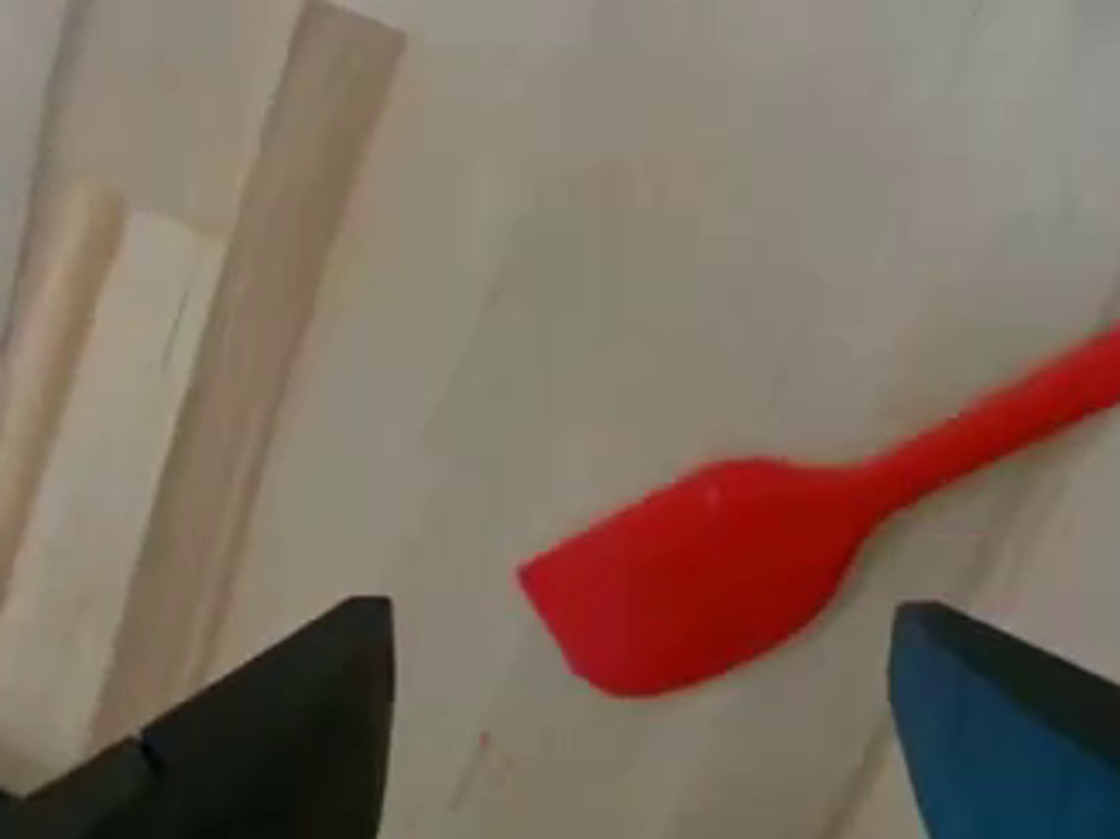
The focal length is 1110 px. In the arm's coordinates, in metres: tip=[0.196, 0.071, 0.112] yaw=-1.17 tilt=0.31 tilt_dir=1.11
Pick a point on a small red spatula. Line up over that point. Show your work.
Small red spatula: at (741, 577)
Where the gripper would land: (713, 484)
Error right in the picture ~ 0.006 m
Error up in the picture ~ -0.018 m
Picture right, in the arm's axes = (cos(yaw), sin(yaw)) = (cos(-1.17), sin(-1.17)) = (0.390, -0.921)
Picture up, in the arm's axes = (-sin(yaw), cos(yaw)) = (0.921, 0.390)
Move = error right * picture right + error up * picture up = 0.006 * (0.390, -0.921) + (-0.018) * (0.921, 0.390) = (-0.014, -0.013) m
New position = tip + move = (0.196, 0.071) + (-0.014, -0.013) = (0.182, 0.058) m
Distance to move = sqrt((-0.014)**2 + (-0.013)**2) = 0.019 m
Lined up before the move (within 0.02 m)? 0.019 < 0.02, so yes
